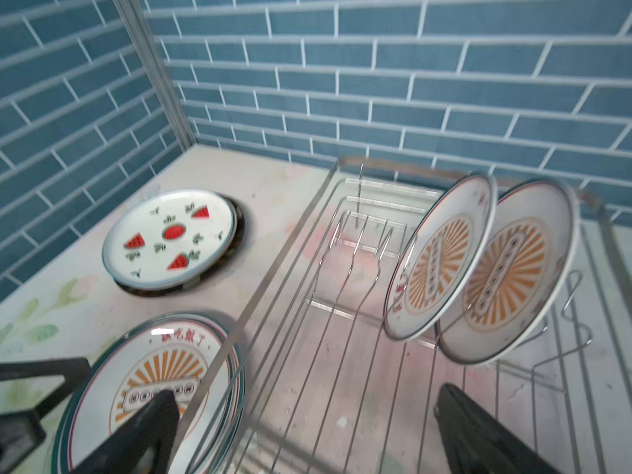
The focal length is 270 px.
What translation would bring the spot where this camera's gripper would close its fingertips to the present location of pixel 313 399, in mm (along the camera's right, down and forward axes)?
(2, 118, 204)

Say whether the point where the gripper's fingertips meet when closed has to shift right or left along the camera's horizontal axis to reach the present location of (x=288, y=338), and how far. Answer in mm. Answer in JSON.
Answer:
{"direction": "left", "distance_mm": 31}

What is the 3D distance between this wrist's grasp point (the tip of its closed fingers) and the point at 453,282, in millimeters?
182

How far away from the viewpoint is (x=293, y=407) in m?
0.292

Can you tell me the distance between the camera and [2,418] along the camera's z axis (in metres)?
0.146

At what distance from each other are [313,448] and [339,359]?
9.1 cm

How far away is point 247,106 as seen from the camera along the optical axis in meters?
0.604

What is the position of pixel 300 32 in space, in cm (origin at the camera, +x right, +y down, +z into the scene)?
(-2.9, -32.2, 46.3)

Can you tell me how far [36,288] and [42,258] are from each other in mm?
98

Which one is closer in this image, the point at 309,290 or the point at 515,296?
the point at 515,296

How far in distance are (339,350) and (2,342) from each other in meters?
0.500

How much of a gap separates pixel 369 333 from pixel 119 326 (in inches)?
14.18

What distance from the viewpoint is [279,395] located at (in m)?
0.301

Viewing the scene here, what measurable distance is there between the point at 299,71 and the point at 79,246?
1.720ft

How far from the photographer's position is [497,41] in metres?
0.375

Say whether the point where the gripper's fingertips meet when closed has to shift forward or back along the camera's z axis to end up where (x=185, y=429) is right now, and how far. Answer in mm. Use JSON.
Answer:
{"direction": "forward", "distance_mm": 123}

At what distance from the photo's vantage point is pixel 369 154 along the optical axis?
55.8 centimetres

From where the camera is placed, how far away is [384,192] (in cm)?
52.5

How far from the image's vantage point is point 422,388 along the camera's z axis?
0.298 m

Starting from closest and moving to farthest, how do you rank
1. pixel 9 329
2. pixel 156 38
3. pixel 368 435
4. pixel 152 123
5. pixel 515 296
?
1. pixel 515 296
2. pixel 368 435
3. pixel 9 329
4. pixel 156 38
5. pixel 152 123

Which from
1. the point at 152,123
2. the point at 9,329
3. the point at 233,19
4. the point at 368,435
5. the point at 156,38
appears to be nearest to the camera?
the point at 368,435

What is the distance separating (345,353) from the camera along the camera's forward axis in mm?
328

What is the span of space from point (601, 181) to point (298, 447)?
55.4cm

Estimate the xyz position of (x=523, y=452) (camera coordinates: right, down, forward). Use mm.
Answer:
(50, 49, 65)

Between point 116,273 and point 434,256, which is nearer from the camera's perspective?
point 434,256

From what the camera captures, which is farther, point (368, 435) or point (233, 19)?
point (233, 19)

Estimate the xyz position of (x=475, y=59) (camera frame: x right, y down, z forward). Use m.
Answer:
(0.222, -0.232, 0.396)
